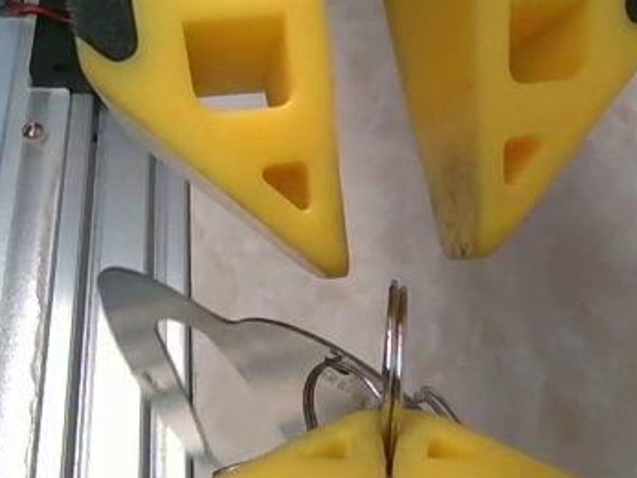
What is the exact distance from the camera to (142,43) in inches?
2.98

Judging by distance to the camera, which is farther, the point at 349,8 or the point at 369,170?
the point at 349,8

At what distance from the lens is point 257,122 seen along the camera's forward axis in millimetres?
80

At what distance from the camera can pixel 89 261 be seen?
34.7 cm

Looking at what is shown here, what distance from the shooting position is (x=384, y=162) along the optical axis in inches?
15.35

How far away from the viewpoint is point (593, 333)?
0.354 metres

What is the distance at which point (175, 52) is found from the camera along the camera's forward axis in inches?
3.01

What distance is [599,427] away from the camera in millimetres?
332

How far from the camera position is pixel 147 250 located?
0.353m

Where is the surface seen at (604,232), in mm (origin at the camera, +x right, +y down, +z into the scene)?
(156, -3, 383)

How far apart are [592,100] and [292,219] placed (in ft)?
0.131

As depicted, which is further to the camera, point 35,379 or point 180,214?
point 180,214

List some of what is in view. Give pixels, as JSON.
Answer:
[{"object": "thin ring", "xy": [393, 324]}, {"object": "keyring", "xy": [149, 344]}]

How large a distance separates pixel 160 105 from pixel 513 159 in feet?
0.140

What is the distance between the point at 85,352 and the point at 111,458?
0.156ft

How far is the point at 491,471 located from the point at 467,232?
1.21 inches

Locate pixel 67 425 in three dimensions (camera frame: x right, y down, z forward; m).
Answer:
(-0.102, 0.075, 0.312)
